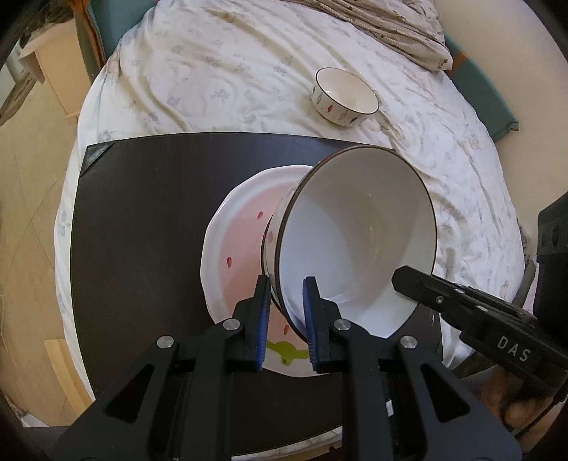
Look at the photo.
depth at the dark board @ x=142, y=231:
191 millimetres.
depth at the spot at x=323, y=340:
70 millimetres.
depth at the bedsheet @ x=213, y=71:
278 millimetres.
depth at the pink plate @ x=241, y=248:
194 millimetres.
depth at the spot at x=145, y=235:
191 millimetres.
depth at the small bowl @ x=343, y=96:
343 millimetres.
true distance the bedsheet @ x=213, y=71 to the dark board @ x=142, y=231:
276 millimetres.
